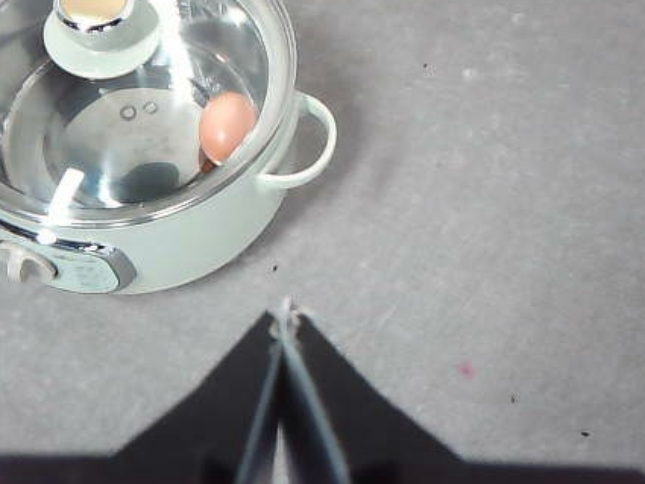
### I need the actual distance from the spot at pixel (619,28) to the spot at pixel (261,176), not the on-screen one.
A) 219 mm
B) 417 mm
B

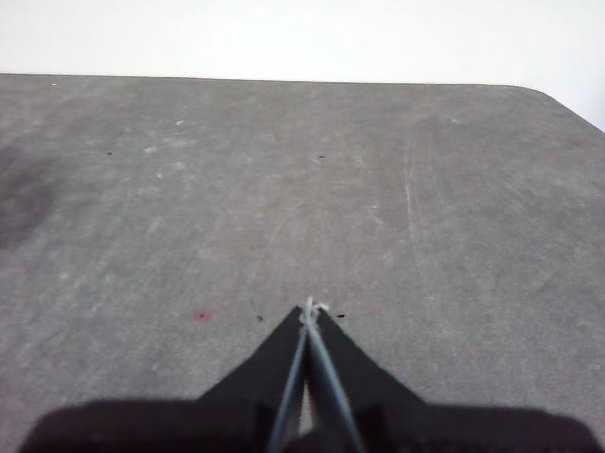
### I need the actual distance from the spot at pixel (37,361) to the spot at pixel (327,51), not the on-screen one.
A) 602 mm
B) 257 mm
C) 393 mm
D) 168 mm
A

